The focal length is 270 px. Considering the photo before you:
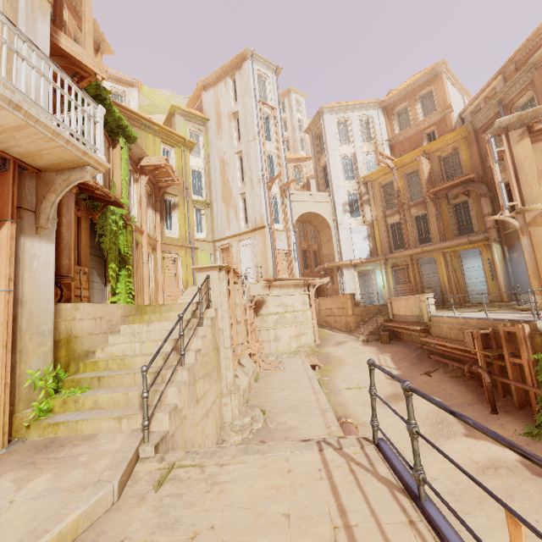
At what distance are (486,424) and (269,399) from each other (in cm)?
703

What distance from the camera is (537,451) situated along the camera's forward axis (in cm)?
732

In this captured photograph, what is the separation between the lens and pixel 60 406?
14.9ft

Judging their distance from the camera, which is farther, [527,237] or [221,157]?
[221,157]

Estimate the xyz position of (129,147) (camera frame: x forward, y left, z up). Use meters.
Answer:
(13.90, 7.27, 6.32)

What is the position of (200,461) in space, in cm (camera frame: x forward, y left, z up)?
(335, 87, -235)

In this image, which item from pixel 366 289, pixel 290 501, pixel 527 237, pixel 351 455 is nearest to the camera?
pixel 290 501

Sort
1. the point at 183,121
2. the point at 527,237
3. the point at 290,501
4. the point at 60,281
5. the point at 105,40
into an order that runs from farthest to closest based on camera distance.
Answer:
the point at 183,121 → the point at 105,40 → the point at 527,237 → the point at 60,281 → the point at 290,501

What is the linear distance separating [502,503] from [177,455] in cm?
342

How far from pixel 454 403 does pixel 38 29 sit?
1583cm

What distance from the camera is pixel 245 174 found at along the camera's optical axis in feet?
76.9

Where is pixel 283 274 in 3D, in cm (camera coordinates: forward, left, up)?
(2231, -101, -31)

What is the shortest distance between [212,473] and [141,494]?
0.73m

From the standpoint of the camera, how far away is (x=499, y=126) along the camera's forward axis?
1349cm

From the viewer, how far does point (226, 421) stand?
287 inches

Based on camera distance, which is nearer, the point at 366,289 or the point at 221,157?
the point at 221,157

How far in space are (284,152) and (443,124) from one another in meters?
13.9

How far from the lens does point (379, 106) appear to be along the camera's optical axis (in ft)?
90.2

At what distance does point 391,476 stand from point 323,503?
31.0 inches

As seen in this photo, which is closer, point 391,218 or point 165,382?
point 165,382

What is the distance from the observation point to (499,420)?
872cm

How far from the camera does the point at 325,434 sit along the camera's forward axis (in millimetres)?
6613

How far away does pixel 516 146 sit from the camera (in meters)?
13.0
